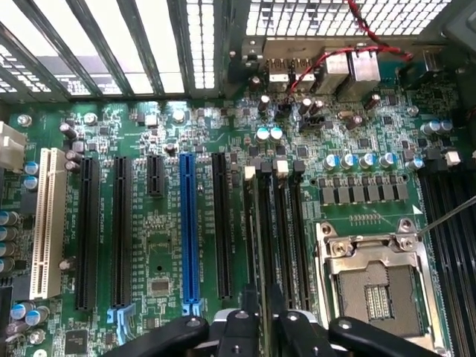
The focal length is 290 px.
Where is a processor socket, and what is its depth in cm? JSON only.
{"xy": [376, 287], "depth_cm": 18.4}
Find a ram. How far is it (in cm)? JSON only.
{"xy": [259, 238], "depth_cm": 17.8}
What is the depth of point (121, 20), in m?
0.132
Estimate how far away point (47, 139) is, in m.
0.189
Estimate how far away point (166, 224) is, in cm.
18.4
